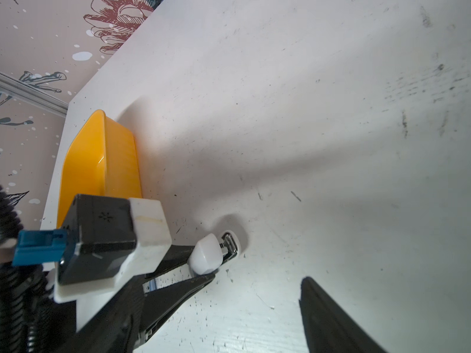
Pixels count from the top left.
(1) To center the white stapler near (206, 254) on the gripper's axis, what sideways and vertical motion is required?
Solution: Left 1.1 centimetres and down 5.2 centimetres
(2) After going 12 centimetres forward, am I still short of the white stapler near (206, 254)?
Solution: No
